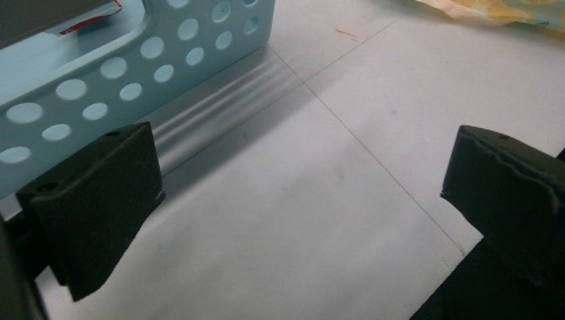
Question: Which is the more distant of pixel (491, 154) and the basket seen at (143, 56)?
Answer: the basket seen at (143, 56)

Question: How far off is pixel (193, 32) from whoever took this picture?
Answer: 0.109 metres

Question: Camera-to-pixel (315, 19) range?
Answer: 0.161 metres

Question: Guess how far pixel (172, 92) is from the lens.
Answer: 0.131 metres

